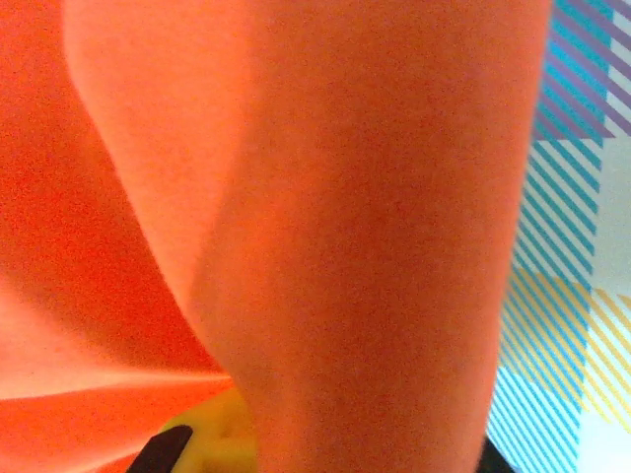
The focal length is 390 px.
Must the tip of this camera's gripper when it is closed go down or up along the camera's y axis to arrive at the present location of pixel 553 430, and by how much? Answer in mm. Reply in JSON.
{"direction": "down", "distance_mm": 104}

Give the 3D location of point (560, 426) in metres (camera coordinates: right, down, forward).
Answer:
(0.177, 0.134, 0.272)

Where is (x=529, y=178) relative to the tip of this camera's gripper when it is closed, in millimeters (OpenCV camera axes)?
(141, -73, 157)

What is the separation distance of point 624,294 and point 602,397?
73mm

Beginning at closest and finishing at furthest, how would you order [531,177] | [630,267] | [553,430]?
[630,267]
[531,177]
[553,430]

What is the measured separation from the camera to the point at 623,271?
0.704 feet

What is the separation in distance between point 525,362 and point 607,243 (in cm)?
11.1

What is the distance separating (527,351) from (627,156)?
0.150m

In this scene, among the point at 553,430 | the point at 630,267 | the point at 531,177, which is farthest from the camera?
the point at 553,430

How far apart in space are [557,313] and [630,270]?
5.5 cm

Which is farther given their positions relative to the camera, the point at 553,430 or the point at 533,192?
the point at 553,430

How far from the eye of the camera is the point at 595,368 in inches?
9.50

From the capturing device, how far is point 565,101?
0.722 feet

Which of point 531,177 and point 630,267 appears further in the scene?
point 531,177

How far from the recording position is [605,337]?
23.1 centimetres

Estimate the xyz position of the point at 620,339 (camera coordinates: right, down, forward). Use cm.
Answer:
(18.1, 5.9, 22.4)

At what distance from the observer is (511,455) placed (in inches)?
12.53

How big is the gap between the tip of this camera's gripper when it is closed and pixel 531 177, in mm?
222

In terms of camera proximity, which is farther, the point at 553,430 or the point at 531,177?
the point at 553,430

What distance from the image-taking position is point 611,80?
7.84 inches

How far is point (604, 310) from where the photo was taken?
0.748ft

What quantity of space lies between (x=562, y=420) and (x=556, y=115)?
0.680 feet

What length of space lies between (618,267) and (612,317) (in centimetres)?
3.2

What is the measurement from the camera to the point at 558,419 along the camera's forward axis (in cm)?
27.2

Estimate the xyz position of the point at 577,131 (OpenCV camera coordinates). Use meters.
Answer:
(0.152, -0.061, 0.218)

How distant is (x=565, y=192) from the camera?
0.232 meters
